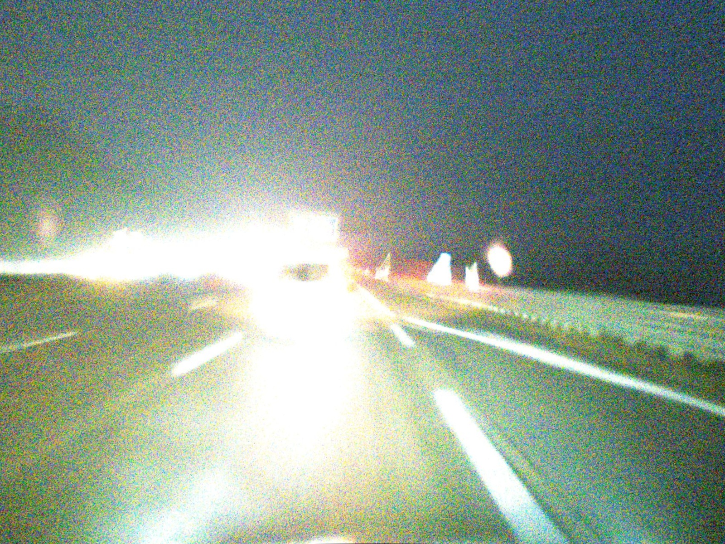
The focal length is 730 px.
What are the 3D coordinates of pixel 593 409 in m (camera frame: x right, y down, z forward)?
(2.69, 1.52, 8.48)

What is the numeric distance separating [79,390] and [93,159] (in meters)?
23.9

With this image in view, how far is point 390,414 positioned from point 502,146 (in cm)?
2445

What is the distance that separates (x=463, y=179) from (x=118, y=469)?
26490 mm

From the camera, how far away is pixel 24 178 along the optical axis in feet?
98.3

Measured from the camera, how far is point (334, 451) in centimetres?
637

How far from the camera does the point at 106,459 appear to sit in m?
5.96

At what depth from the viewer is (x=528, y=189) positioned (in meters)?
30.6

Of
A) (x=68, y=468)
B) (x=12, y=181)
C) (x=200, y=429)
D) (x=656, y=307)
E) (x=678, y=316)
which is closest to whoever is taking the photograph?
(x=68, y=468)

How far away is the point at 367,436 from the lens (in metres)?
6.87

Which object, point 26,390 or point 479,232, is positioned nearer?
point 26,390

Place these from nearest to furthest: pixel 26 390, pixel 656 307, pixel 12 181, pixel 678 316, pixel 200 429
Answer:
pixel 200 429, pixel 26 390, pixel 678 316, pixel 656 307, pixel 12 181

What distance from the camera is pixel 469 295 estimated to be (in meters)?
31.0

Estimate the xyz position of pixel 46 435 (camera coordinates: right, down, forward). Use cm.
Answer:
(-292, 144, 682)

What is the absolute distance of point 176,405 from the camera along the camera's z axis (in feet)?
27.2

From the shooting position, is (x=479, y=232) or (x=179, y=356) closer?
(x=179, y=356)

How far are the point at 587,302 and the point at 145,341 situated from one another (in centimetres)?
981

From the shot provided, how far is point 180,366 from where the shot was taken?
11148mm

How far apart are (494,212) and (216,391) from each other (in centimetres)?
2328

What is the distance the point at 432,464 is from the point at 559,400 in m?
3.49

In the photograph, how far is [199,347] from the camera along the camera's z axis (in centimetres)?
1427

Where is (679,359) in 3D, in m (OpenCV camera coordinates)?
(5.49, 1.44, 12.63)

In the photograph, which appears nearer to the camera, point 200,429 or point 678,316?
point 200,429
